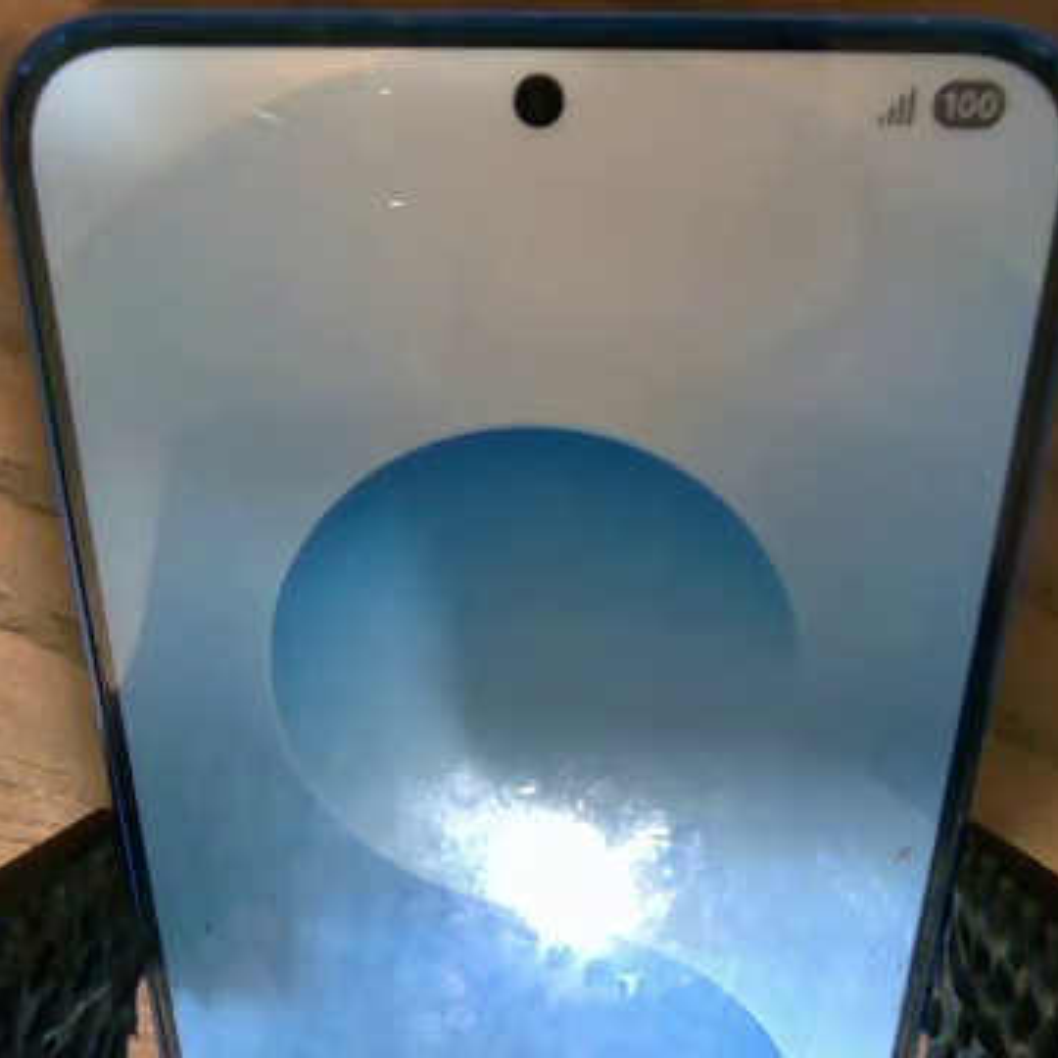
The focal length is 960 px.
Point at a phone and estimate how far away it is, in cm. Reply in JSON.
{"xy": [551, 304], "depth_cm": 6.7}
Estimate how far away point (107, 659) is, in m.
0.080
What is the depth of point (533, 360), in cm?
6.9
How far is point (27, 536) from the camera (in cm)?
8.4
